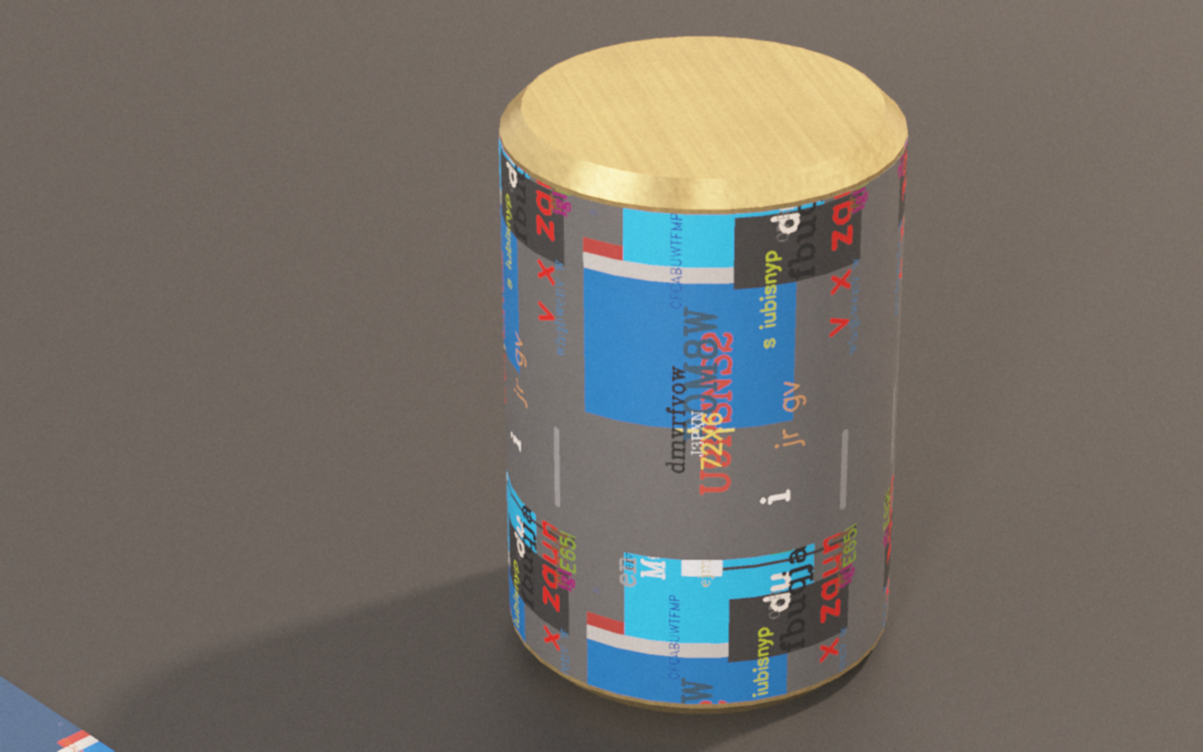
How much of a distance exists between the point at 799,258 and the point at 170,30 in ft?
1.301

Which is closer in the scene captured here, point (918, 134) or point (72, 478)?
point (72, 478)

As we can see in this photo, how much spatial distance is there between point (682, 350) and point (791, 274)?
23mm

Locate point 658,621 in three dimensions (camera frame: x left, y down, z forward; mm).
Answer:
(-10, 45, 588)

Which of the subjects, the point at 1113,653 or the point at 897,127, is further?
the point at 1113,653

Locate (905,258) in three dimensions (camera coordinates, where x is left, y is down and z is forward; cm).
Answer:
(-7.4, -2.8, 77.6)

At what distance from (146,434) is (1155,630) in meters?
0.223

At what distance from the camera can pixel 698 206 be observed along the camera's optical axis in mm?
549

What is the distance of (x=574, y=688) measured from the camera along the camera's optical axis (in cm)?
61.0

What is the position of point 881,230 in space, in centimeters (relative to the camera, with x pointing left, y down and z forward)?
(-5.0, -2.6, 57.0)

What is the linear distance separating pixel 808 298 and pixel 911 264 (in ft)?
0.707

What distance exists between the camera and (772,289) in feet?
1.830

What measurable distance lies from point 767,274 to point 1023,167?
0.282 meters

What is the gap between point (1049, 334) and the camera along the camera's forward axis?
740mm

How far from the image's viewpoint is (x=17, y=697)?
607 millimetres

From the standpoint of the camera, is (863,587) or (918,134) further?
(918,134)

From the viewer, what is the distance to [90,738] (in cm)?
59.4

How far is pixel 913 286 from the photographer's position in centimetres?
76.3

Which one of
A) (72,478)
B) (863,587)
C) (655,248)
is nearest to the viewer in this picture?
(655,248)

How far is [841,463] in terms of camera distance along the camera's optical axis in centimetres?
58.3

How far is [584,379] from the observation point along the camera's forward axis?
1.876ft

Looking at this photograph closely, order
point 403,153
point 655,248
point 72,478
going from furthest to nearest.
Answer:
point 403,153, point 72,478, point 655,248

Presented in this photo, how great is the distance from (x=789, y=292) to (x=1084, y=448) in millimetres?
153
